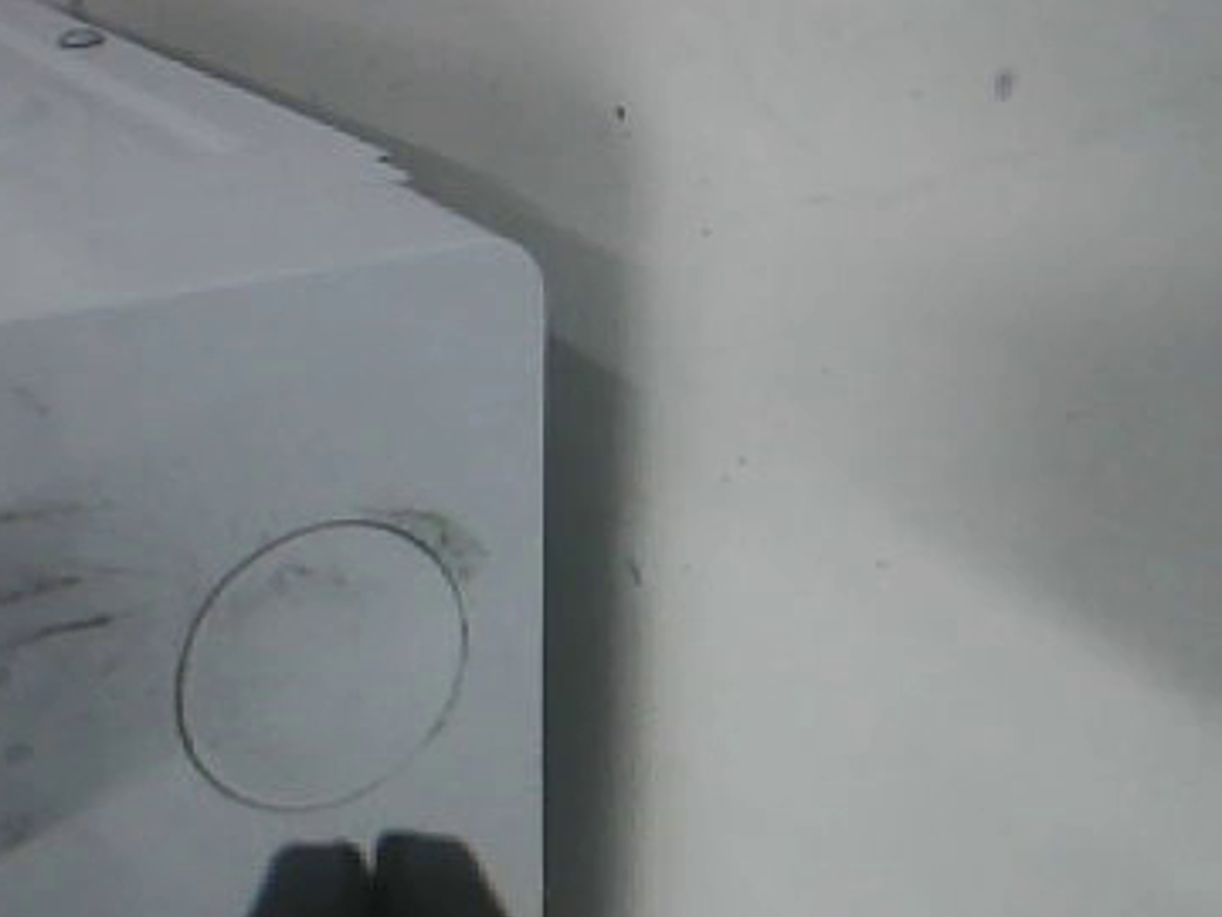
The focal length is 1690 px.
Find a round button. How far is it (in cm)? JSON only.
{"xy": [320, 660], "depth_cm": 19.0}
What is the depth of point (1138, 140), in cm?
13.5
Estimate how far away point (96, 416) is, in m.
0.170
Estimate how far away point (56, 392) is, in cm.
16.7
